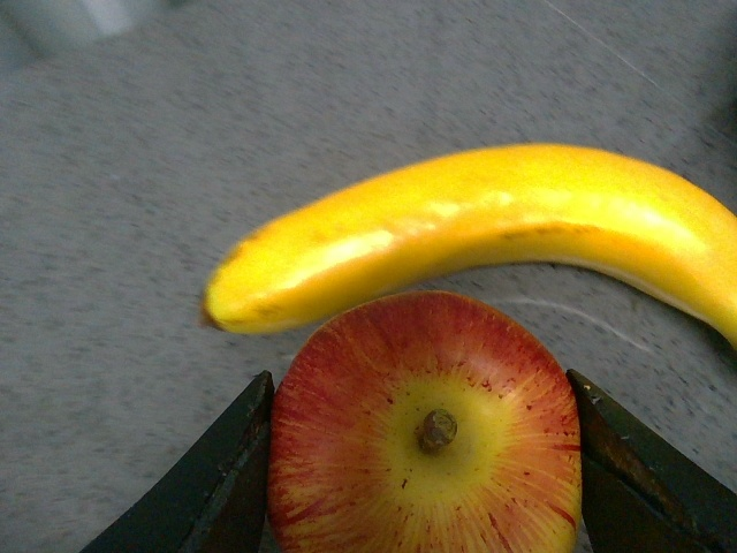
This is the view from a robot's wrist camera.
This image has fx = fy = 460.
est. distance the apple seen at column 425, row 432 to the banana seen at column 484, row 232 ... 8.5cm
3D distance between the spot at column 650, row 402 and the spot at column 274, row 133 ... 18.7cm
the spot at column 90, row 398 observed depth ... 16.3cm
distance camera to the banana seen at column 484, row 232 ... 14.9cm
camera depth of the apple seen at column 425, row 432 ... 8.0cm
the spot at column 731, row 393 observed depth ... 15.3cm
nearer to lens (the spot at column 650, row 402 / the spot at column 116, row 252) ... The spot at column 650, row 402
